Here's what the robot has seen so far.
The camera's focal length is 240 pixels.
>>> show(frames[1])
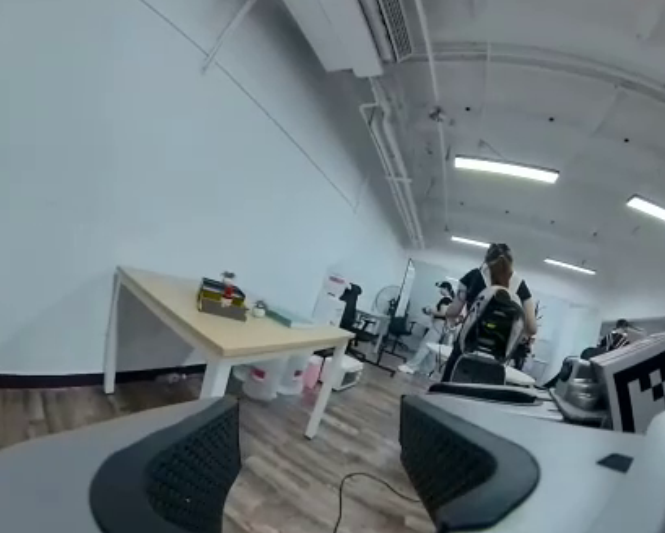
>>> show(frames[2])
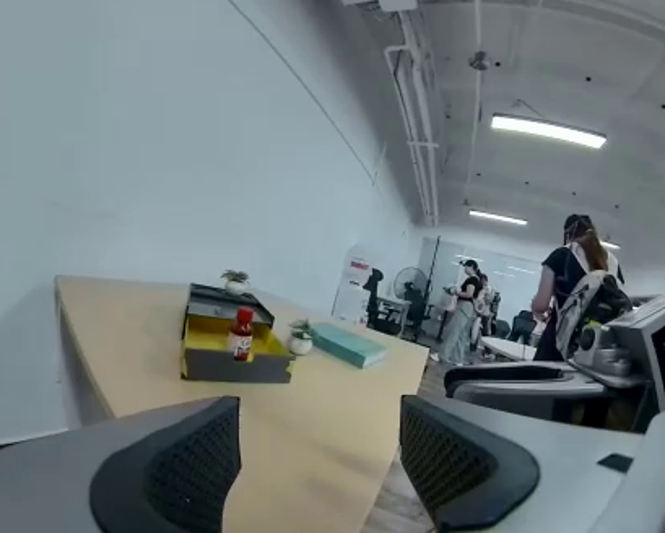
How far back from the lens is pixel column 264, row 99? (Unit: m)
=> about 1.23m
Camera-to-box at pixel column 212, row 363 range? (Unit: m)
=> about 0.35m
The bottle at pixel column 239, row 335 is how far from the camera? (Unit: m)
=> about 0.44m
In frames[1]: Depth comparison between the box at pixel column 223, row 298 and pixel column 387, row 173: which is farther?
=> pixel column 387, row 173
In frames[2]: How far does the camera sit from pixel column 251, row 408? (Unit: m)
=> about 0.32m
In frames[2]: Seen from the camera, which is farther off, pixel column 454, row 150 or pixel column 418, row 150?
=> pixel column 454, row 150
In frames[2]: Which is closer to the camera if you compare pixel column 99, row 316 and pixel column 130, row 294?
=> pixel column 99, row 316
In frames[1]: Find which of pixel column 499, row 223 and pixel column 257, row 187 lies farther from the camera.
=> pixel column 499, row 223
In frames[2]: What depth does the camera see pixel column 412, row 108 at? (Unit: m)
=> about 2.26m
